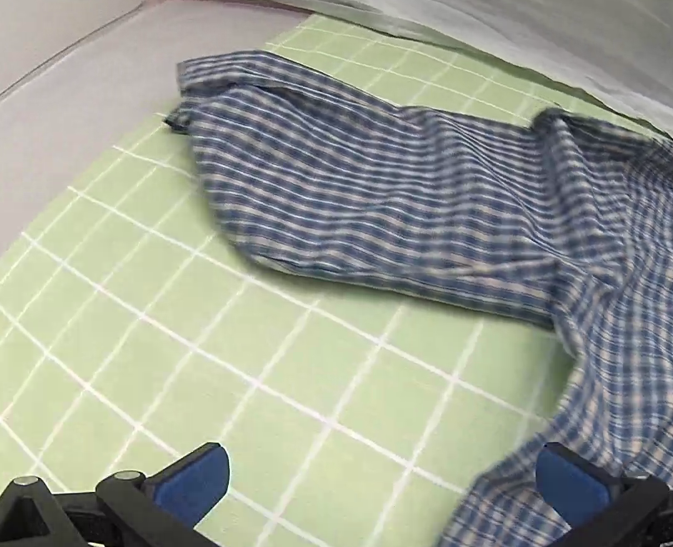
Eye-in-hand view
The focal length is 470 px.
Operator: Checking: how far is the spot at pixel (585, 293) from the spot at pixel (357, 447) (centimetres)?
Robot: 13.2 cm.
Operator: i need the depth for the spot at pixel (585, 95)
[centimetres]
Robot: 37.0 cm.
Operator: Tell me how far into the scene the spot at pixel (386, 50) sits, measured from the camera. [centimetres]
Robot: 39.7 cm.
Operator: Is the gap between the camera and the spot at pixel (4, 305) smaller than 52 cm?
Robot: Yes.
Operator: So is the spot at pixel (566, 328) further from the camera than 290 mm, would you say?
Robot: No.
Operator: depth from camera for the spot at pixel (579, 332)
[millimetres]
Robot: 188 mm.
